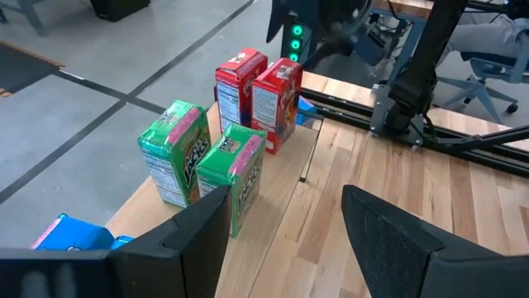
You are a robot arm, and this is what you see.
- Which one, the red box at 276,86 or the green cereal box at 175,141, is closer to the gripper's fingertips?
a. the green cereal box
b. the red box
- a
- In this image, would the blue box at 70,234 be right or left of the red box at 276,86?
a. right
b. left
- b
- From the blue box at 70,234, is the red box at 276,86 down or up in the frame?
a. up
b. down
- a
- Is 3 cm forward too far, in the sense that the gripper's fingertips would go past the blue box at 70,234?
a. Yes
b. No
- b
